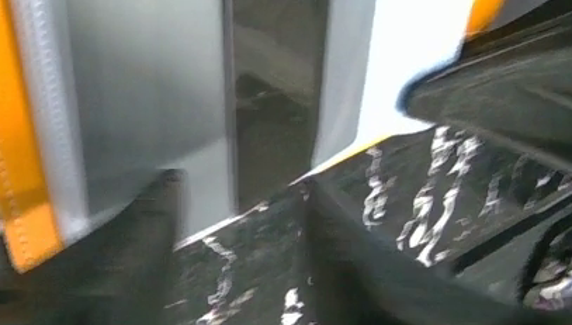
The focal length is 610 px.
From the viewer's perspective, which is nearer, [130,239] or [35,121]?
[130,239]

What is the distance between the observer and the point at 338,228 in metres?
0.106

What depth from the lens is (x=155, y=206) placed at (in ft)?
0.382

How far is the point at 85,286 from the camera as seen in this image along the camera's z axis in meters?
0.079

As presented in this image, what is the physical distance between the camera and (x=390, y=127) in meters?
0.212

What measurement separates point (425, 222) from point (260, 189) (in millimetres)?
142

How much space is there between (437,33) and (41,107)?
12.5 centimetres

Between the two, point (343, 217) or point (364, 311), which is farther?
point (343, 217)

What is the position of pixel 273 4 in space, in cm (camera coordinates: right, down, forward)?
(-0.3, -3.9, 15.0)

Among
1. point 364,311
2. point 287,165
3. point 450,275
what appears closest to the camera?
point 364,311

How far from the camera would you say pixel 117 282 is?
0.267 ft

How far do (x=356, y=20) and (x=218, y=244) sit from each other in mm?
89

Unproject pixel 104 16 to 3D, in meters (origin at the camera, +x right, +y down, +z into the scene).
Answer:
(-0.038, -0.031, 0.124)

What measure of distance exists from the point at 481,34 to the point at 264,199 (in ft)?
0.302

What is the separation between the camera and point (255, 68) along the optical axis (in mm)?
159

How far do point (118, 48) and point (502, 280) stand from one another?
1.261 feet

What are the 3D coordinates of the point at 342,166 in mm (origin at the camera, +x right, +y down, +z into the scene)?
(21, 1, 230)

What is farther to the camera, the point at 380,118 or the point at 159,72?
the point at 380,118

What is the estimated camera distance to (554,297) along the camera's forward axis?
523 mm

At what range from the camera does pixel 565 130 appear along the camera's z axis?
0.698ft

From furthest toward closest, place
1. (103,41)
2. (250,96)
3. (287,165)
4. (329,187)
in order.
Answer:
(329,187), (287,165), (250,96), (103,41)

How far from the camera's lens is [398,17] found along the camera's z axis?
0.594 ft

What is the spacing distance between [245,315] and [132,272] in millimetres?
168
